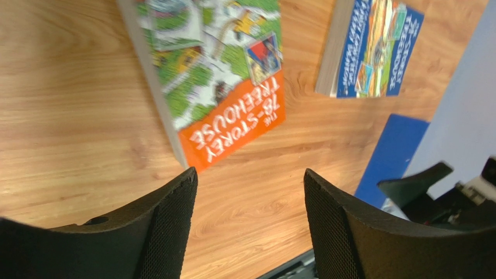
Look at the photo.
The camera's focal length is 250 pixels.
[request] If the orange-green book at (215, 75) is dragged toward the bright blue book at (372, 49), which side of the orange-green book at (215, 75) trails, left or right?
[reply] left
[request] A speaker who always confuses left and right asks for 'the left one' of the bright blue book at (372, 49) and the orange-green book at (215, 75) in this picture. Which do they actually want, the orange-green book at (215, 75) or the bright blue book at (372, 49)?
[reply] the bright blue book
[request] Does the orange-green book at (215, 75) fall short of being as far from the camera as the bright blue book at (372, 49)?
[reply] yes
